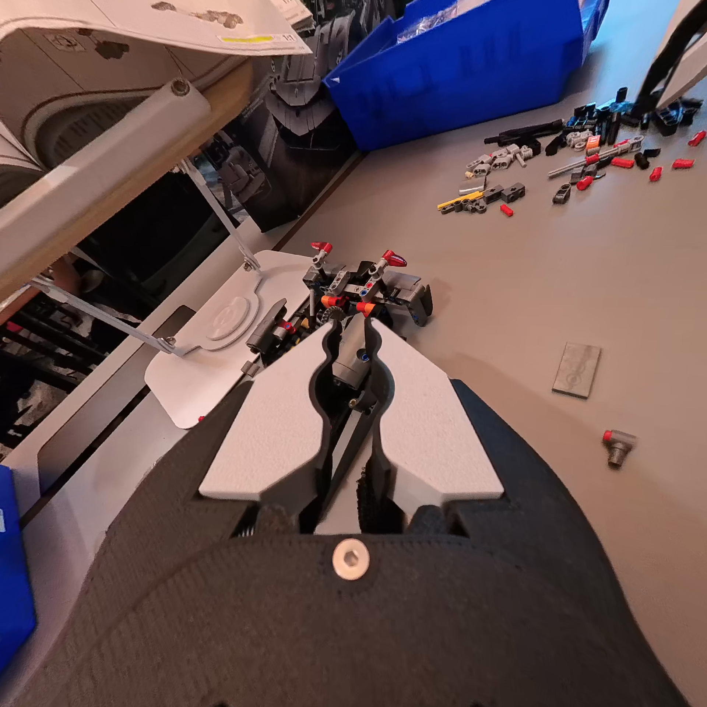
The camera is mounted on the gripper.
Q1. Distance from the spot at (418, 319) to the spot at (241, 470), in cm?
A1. 17.7

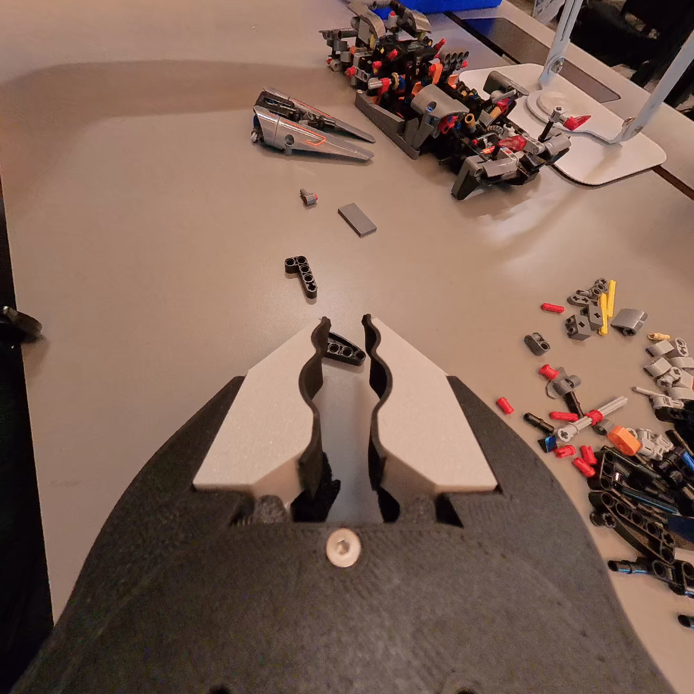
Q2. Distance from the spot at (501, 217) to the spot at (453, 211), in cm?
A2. 4.4

